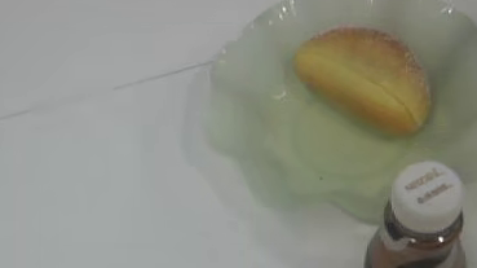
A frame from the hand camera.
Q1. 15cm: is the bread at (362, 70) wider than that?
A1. No

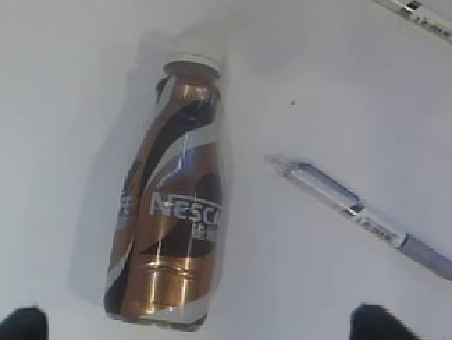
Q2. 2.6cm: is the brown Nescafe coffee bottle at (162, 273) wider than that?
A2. Yes

